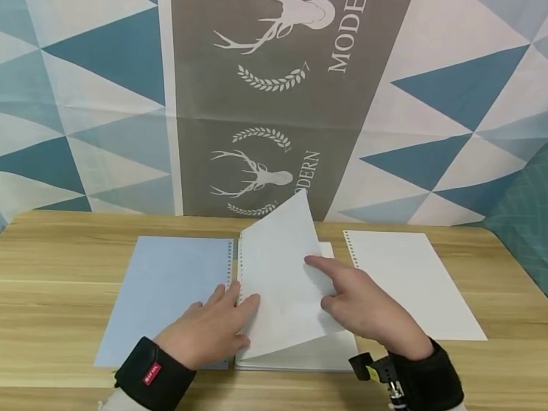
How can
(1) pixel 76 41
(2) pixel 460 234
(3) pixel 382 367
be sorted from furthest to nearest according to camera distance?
(2) pixel 460 234 > (1) pixel 76 41 > (3) pixel 382 367

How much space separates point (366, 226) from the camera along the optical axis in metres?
0.74

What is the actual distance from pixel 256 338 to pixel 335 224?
33.9 centimetres

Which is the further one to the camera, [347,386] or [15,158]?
[15,158]

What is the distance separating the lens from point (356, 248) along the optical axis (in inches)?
27.18

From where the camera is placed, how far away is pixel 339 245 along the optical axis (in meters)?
0.69

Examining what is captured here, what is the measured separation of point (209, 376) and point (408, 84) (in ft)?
1.77

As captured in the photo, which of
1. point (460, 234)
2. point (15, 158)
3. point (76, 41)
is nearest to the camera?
point (76, 41)

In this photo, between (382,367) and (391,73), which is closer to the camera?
(382,367)

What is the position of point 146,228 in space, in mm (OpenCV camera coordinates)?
(-251, 50, 657)

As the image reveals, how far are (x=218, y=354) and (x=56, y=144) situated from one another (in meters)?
0.46

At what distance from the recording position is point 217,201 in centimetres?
67.9

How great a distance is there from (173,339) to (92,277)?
28.6cm

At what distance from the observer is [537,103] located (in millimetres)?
554

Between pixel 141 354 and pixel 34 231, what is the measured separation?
428 mm

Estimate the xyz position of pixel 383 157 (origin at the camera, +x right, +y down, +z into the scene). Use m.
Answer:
(0.191, -0.094, 0.613)

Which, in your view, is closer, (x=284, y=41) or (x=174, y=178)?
(x=284, y=41)

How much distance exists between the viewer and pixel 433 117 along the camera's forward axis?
21.68 inches

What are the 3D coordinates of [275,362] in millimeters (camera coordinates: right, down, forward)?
(2, 244, 491)

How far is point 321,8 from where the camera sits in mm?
430

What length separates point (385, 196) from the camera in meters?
0.69

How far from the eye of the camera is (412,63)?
489 millimetres

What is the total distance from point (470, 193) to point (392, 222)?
18.1 cm
